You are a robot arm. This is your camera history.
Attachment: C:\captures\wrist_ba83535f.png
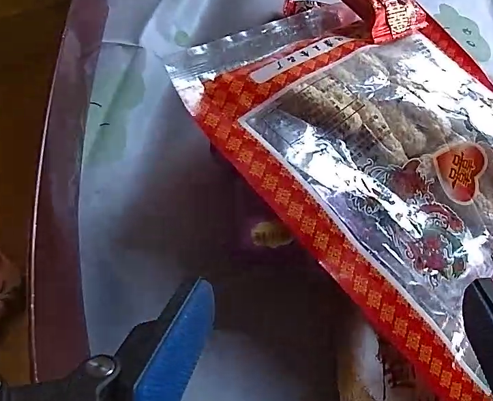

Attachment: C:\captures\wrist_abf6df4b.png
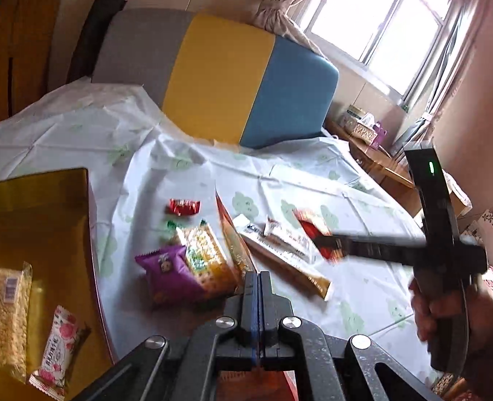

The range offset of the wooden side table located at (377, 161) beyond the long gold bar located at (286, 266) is 70 cm.
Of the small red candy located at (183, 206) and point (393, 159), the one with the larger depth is point (393, 159).
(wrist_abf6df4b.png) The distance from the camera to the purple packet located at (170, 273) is 18 cm.
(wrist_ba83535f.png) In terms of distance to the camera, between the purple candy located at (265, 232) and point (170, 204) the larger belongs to point (170, 204).
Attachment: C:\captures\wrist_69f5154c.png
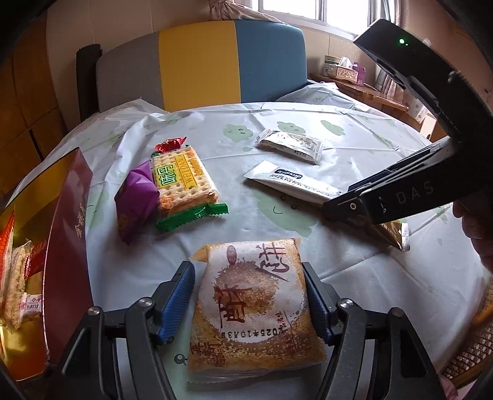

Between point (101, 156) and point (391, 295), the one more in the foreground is point (391, 295).
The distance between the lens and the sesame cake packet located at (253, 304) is 8 cm.
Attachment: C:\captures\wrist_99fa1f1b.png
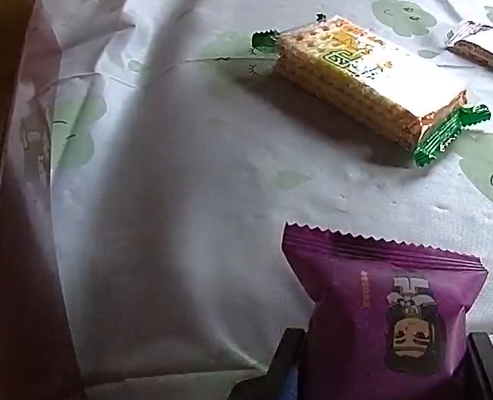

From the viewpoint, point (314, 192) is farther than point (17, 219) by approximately 5 cm.
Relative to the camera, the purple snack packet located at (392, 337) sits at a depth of 10 cm.
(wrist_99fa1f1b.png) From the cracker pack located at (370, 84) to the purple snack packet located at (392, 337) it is 12 cm.
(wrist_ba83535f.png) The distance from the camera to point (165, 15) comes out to 22 cm.
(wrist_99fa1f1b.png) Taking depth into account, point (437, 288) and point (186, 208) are 10 cm apart.
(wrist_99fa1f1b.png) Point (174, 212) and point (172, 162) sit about 3 cm from each other.
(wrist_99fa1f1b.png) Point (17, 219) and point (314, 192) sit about 10 cm from each other.
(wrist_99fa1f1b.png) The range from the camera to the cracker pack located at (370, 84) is 19 cm.
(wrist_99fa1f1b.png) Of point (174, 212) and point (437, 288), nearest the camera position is point (437, 288).
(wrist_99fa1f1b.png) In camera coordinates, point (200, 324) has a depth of 14 cm.
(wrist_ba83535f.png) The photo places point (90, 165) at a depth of 18 cm.
